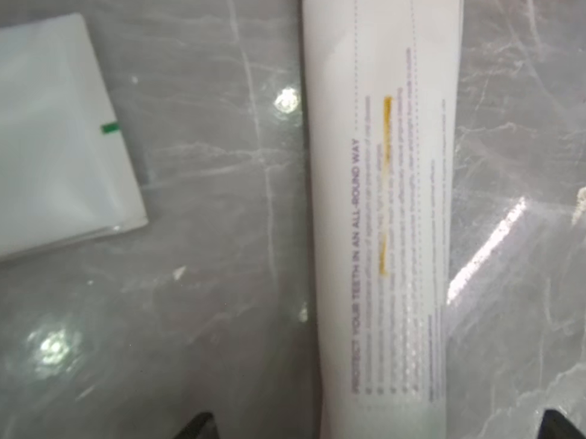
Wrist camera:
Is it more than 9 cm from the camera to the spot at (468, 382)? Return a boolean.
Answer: True
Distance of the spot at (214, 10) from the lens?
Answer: 11.2 cm
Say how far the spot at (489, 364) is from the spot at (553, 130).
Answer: 7.4 cm
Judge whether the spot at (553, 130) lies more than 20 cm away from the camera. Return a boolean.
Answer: False
